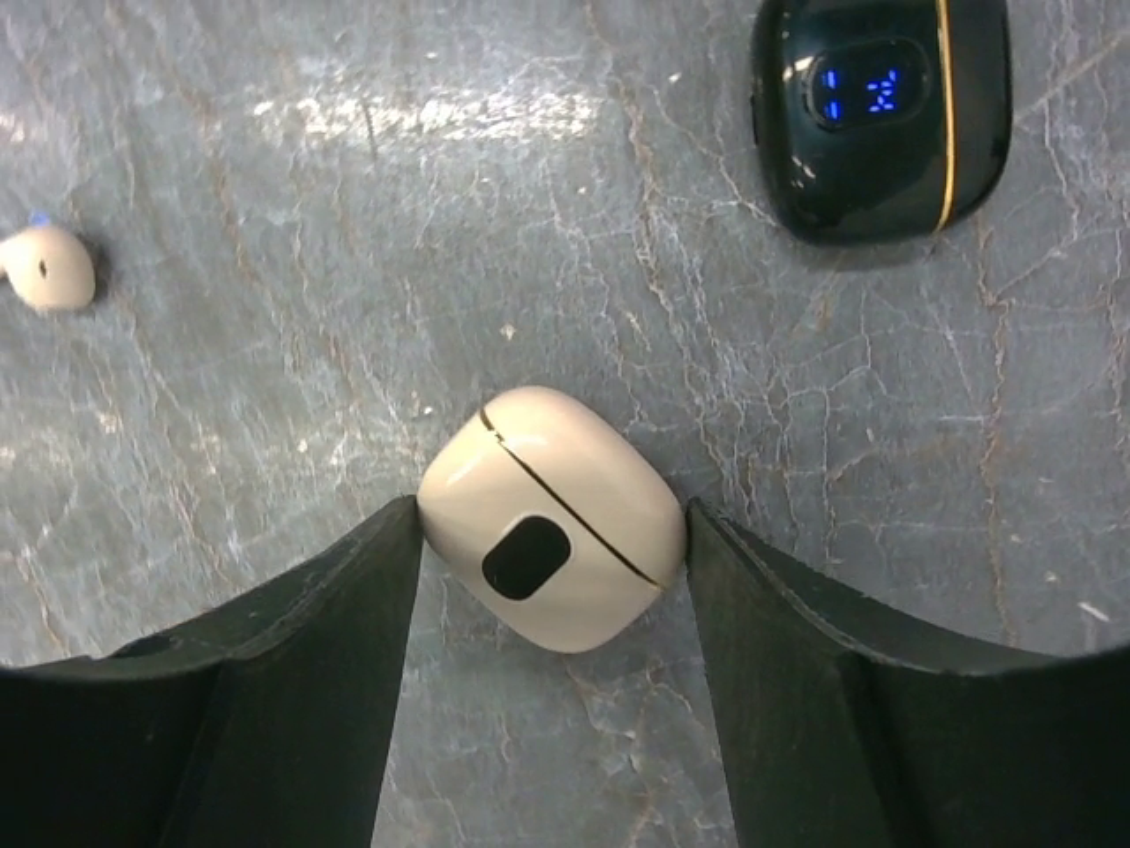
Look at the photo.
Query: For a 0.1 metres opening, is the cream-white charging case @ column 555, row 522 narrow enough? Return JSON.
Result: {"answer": true}
